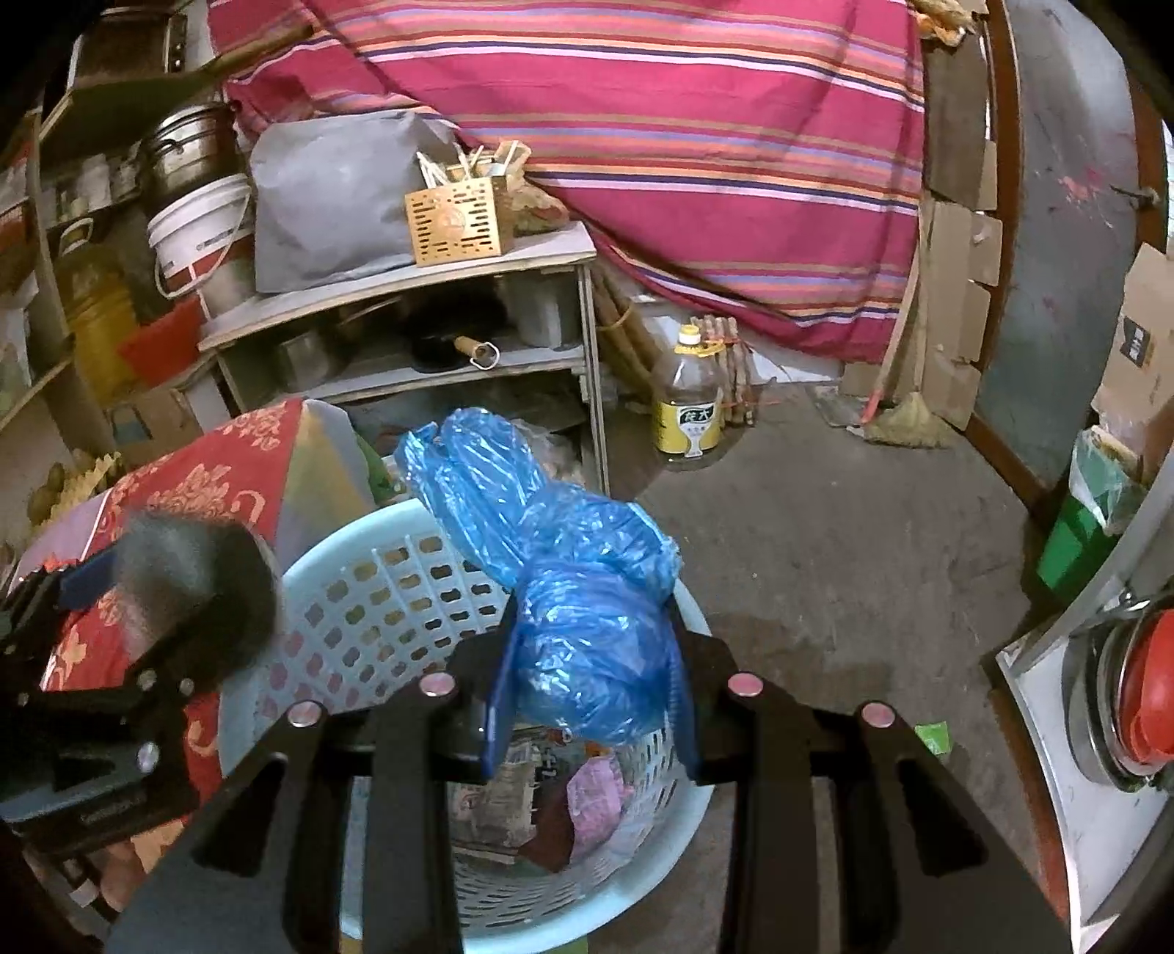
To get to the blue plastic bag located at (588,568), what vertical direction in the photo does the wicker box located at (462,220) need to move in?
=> down
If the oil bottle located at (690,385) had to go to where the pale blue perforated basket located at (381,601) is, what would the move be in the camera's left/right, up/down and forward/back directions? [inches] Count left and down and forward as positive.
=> (+14.2, +11.4, -27.1)
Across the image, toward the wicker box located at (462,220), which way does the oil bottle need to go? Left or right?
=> left
